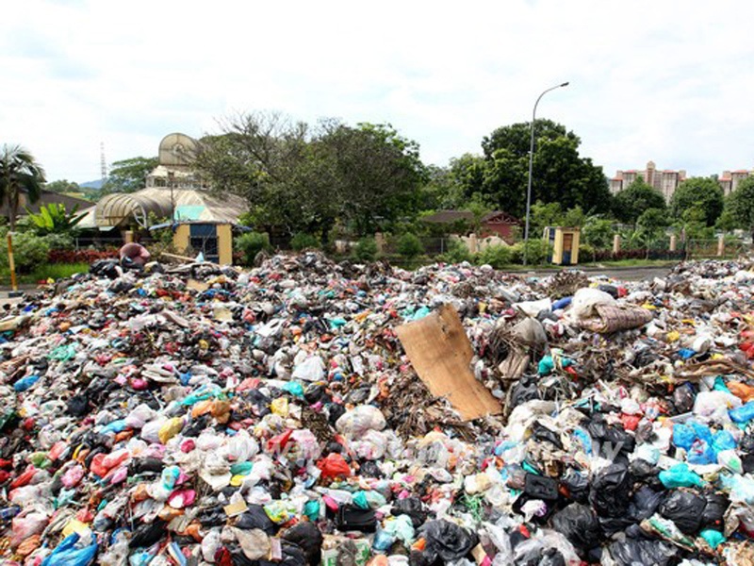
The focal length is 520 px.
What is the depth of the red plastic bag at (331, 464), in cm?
413.7
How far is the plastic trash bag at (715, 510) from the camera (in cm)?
341.2
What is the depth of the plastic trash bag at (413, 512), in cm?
376.4
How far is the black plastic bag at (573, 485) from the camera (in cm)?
377.9
